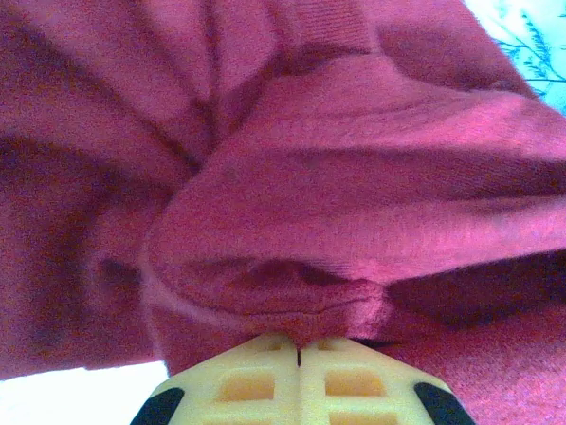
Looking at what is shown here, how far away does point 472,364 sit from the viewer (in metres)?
0.084

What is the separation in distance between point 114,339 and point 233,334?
4.1 centimetres

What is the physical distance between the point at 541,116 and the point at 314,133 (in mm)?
59

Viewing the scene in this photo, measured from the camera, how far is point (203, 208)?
0.088 meters

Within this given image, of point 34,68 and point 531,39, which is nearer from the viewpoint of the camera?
point 34,68

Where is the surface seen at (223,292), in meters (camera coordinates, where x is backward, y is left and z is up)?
(-0.087, 0.014, -0.019)

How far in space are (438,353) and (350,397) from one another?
3.7 centimetres

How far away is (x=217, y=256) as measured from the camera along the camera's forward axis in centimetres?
8.5

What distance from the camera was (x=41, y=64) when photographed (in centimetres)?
9.2

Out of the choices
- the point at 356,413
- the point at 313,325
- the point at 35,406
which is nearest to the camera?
the point at 356,413

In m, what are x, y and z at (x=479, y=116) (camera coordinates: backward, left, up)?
(-0.088, -0.048, 0.023)

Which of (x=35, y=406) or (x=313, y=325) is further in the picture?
(x=35, y=406)

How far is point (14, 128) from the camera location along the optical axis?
0.088m

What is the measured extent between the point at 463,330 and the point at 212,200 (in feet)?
0.232

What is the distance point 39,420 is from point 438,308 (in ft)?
0.413

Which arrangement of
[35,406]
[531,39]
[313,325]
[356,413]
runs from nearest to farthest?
[356,413], [313,325], [35,406], [531,39]

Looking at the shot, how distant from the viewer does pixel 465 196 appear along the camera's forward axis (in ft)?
0.299

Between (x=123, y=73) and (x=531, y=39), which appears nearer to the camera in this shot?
(x=123, y=73)

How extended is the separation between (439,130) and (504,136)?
0.017 meters

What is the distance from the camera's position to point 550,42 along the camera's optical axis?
0.489ft

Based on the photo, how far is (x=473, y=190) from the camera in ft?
0.298

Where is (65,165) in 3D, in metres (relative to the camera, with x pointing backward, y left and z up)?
(-0.095, 0.055, 0.012)

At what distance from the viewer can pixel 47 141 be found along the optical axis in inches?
3.54
